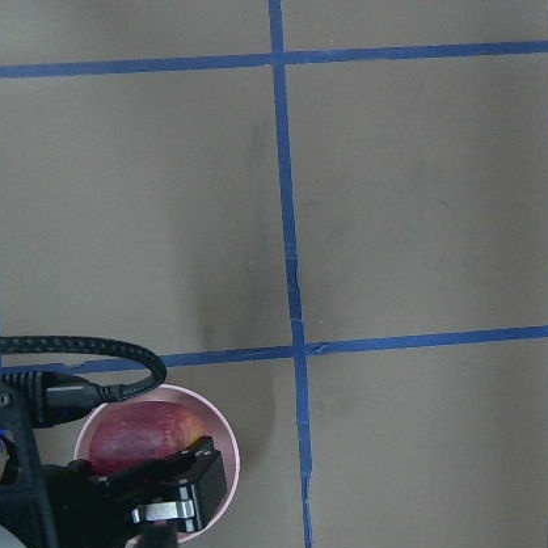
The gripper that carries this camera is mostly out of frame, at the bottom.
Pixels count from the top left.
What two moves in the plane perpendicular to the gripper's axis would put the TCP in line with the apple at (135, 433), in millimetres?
136 millimetres to the left / 48 millimetres down
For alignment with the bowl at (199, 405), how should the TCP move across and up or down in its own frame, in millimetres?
102 millimetres to the left / 41 millimetres down
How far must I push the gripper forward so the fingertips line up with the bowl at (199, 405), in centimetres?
29.9 centimetres
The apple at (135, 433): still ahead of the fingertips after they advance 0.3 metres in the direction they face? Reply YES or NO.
NO
